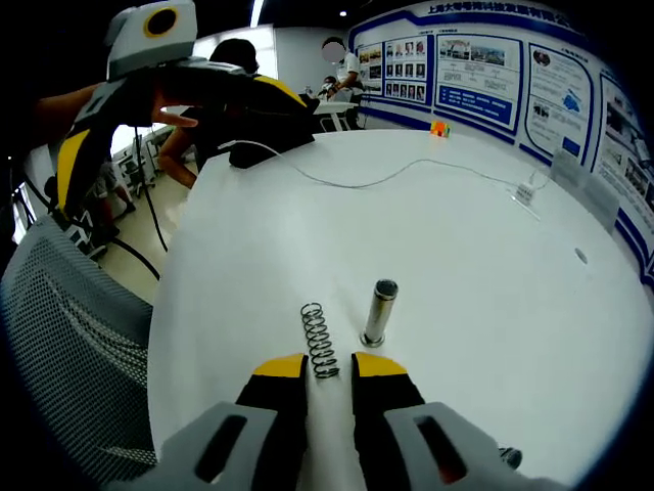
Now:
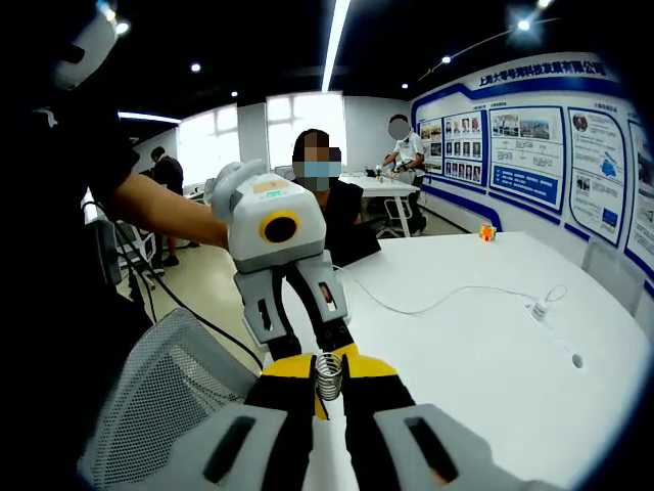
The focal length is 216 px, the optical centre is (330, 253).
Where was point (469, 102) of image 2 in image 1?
[415, 28]
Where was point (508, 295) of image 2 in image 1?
[480, 178]
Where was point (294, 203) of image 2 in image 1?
moved
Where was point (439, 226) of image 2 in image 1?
hidden
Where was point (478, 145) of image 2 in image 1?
[423, 67]
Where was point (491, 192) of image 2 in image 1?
[436, 111]
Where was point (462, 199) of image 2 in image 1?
[404, 118]
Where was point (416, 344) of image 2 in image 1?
[378, 220]
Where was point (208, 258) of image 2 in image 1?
[146, 217]
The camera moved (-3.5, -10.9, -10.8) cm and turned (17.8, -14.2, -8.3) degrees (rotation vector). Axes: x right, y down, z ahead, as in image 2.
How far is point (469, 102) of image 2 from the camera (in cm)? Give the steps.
Same point in image 1: (415, 28)
Lens distortion: too large to triangulate
Depth ≈ 201.1 cm
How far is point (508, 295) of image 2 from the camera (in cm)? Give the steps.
Same point in image 1: (480, 178)
Lens distortion: too large to triangulate
Depth ≈ 40.5 cm
